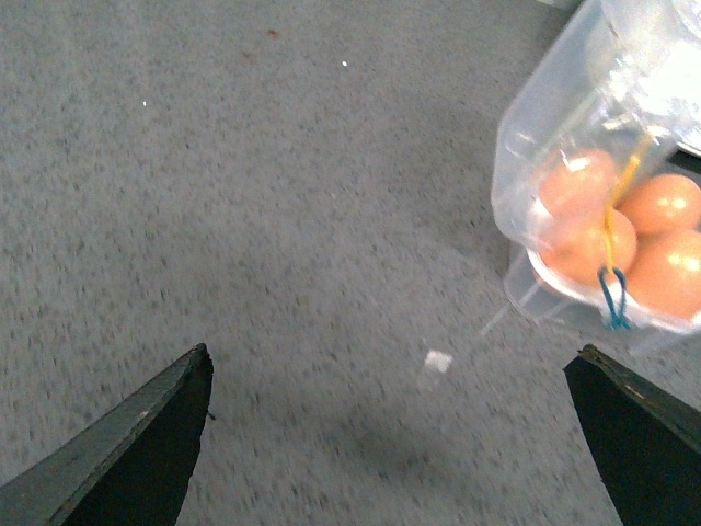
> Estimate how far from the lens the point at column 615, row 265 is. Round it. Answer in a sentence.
From the viewpoint of this photo, the point at column 615, row 265 is 8 inches away.
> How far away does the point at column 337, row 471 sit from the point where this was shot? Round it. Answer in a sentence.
Along the camera's viewing axis, the point at column 337, row 471 is 7 inches out.
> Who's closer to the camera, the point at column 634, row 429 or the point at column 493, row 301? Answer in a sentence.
Of the point at column 634, row 429 and the point at column 493, row 301, the one in front from the camera's view is the point at column 634, row 429.
